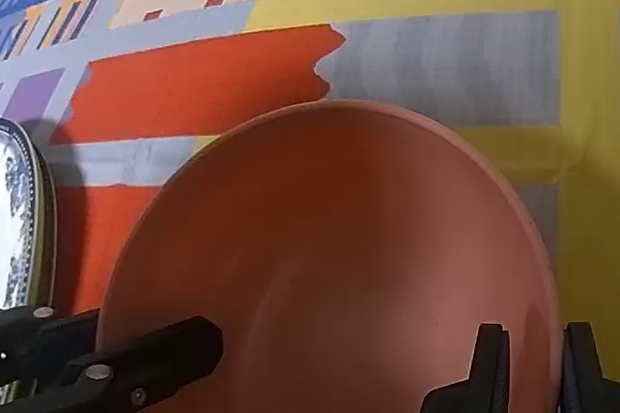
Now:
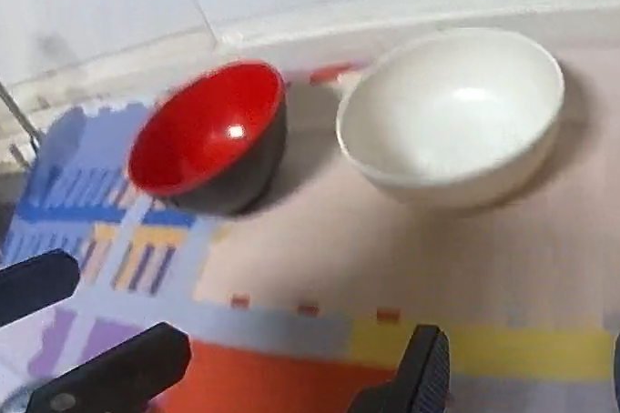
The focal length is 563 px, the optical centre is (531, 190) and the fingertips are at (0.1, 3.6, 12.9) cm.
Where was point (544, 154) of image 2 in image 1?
out of view
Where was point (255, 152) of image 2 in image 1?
out of view
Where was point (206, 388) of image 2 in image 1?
[113, 94]
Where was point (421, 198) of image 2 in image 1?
out of view
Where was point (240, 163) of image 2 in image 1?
out of view
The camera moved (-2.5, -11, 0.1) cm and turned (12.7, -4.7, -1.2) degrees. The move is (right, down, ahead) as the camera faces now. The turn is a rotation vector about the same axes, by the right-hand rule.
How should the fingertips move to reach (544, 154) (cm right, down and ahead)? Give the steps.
Same point in image 1: out of view, so can't triangulate
Depth by eye ≈ 29.7 cm
Right of the camera = (x - centre x) · depth / focal length = (544 - 531) · 29.7 / 563 = 0.7 cm
Down from the camera = (y - centre y) · depth / focal length = (154 - 190) · 29.7 / 563 = -1.9 cm
From the fingertips = (right, down, depth) - fingertips = (0.7, -1.9, 29.7) - (0.1, 3.6, 12.9) = (0.6, -5.5, 16.8) cm
Between the fingers? no
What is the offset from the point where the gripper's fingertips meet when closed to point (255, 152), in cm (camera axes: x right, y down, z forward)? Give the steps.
Same point in image 1: out of view, so can't triangulate
Depth by eye ≈ 29.5 cm
Right of the camera ≈ -15.9 cm
Down from the camera ≈ -2.2 cm
From the fingertips = (right, down, depth) - fingertips = (-15.9, -2.2, 29.5) - (0.1, 3.6, 12.9) = (-16.0, -5.8, 16.6) cm
Between the fingers? no
